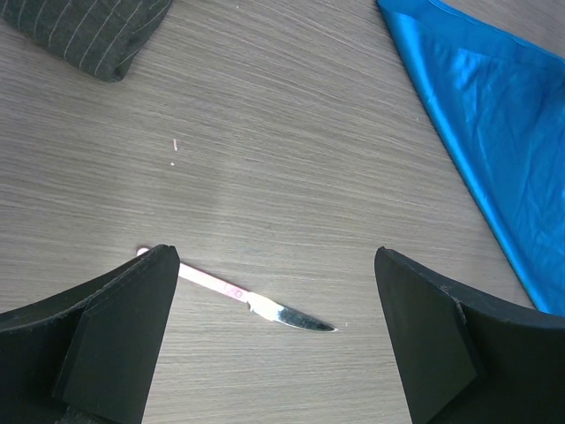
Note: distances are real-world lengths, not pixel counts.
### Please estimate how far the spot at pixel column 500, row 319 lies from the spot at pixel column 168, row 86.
Looks like 31.2 cm.

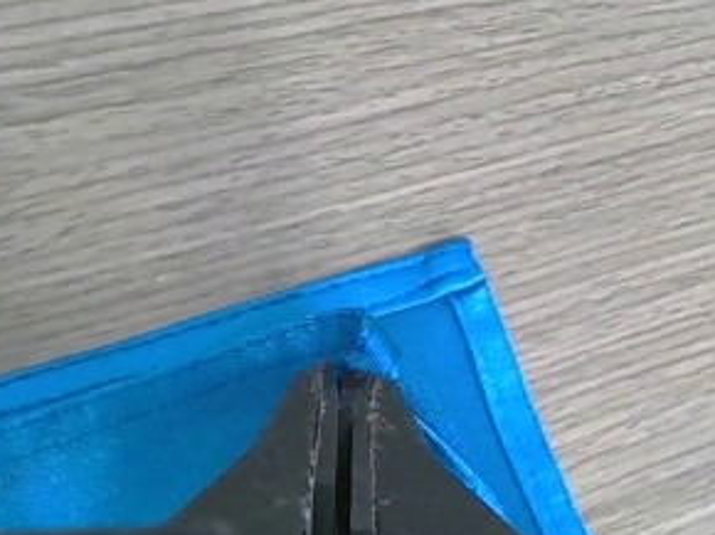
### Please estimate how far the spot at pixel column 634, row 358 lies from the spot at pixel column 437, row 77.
Looks like 6.7 cm.

